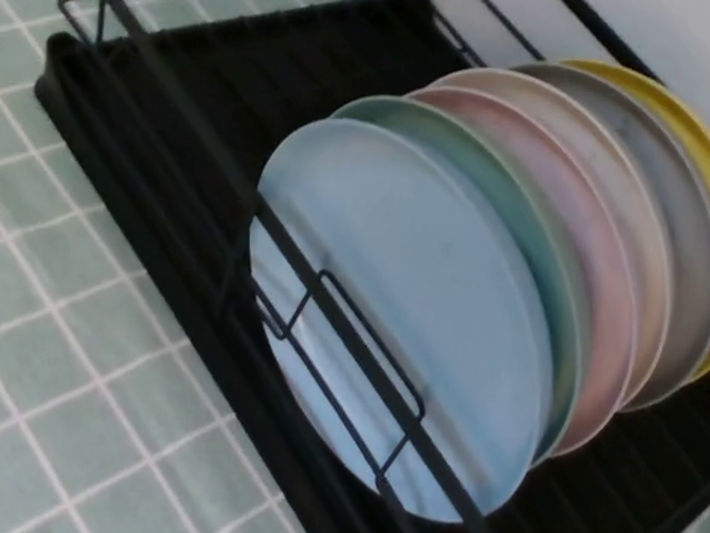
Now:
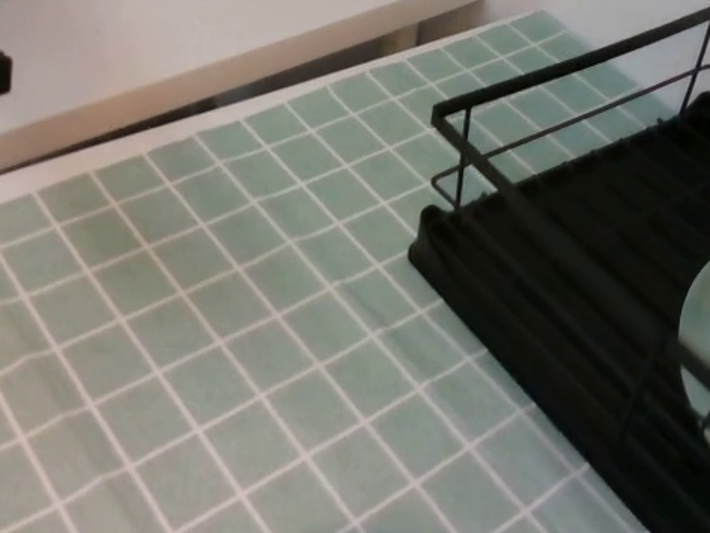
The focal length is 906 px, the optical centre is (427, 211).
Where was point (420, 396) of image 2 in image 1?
[6, 246]
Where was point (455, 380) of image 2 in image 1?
[55, 233]
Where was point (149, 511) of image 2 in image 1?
out of view
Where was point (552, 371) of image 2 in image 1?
[167, 236]
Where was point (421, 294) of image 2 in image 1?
[40, 133]
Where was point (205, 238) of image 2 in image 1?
out of view
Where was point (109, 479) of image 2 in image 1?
out of view
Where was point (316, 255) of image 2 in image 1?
out of view
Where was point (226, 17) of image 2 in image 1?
out of view
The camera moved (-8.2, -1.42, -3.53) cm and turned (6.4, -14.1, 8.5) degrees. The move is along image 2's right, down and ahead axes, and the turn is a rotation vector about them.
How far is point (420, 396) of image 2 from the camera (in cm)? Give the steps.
In image 1: (6, 246)
Lens distortion: small
Corrected for the turn = (6, 246) rotated by (-6.4, 14.1, -8.5) degrees = (266, 384)
Shift in x = 266 - 420 = -154 px
Pixels from centre = 266 - 427 = -161 px
Depth = (focal length * move right - pixels from centre * move ahead) / shift = (906 * (-8.2) - (-161) * (-3.53)) / (-154) = (-7429.2 - 568.33) / (-154) = -7997.53 / (-154) = 51.9 cm
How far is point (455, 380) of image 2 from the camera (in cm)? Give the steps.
In image 1: (55, 233)
Lens distortion: small
Corrected for the turn = (55, 233) rotated by (-6.4, 14.1, -8.5) degrees = (307, 366)
Shift in x = 307 - 455 = -148 px
Pixels from centre = 307 - 427 = -120 px
Depth = (focal length * move right - pixels from centre * move ahead) / shift = (906 * (-8.2) - (-120) * (-3.53)) / (-148) = (-7429.2 - 423.6) / (-148) = -7852.8 / (-148) = 53.1 cm
